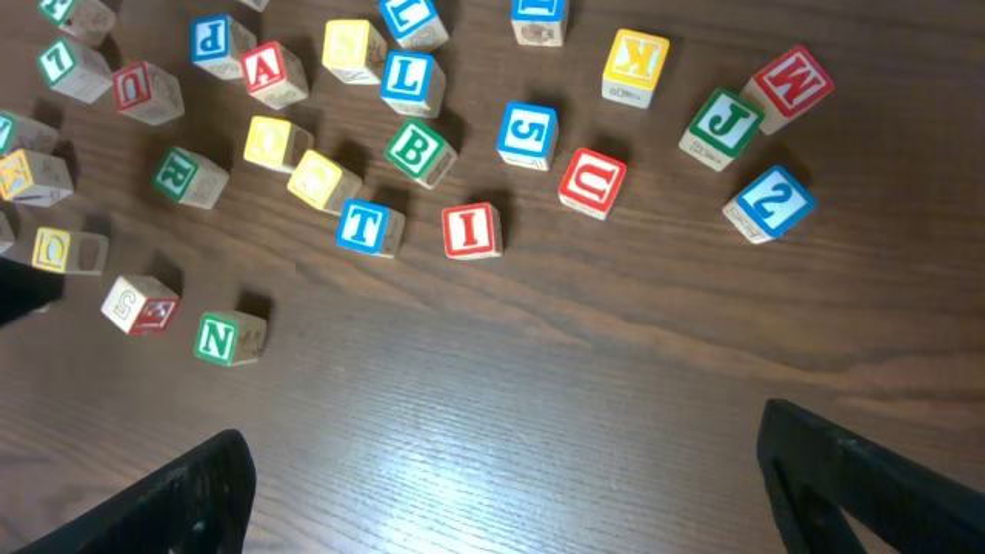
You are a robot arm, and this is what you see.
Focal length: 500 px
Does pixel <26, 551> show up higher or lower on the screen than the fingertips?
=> Lower.
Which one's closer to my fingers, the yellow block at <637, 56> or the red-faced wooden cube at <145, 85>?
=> The yellow block.
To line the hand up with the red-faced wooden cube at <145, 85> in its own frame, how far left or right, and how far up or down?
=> Left by 24.1 cm and up by 4.8 cm.
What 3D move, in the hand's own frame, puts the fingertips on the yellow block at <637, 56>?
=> Right by 8.3 cm, up by 6.7 cm and forward by 23.4 cm.
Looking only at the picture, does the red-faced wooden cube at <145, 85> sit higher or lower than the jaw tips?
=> Higher.
